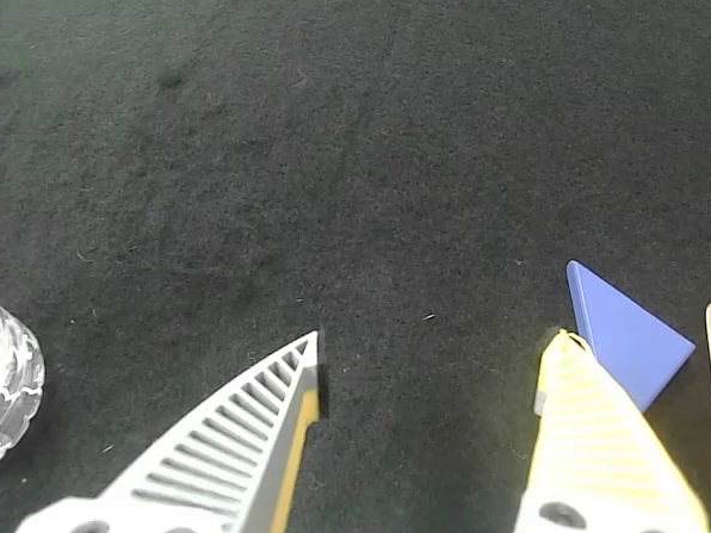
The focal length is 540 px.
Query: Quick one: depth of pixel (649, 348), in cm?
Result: about 17.2 centimeters
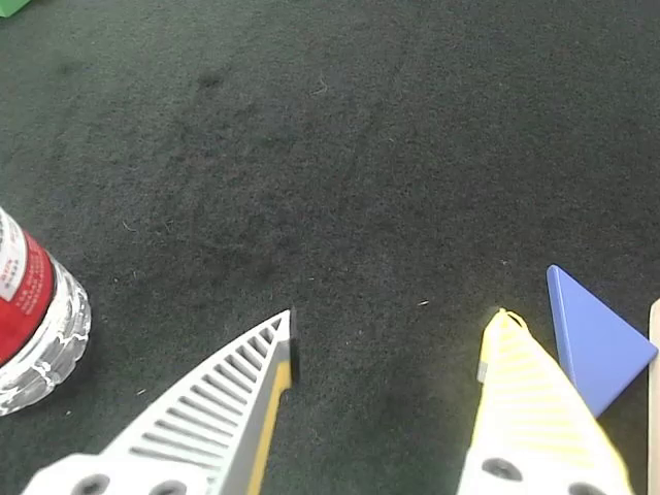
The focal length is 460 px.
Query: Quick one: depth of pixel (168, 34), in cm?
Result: about 29.8 centimeters
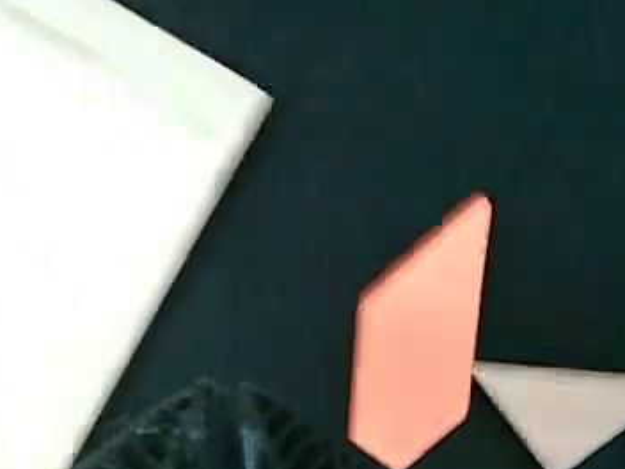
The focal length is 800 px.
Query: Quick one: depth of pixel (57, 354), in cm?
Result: about 17.2 centimeters
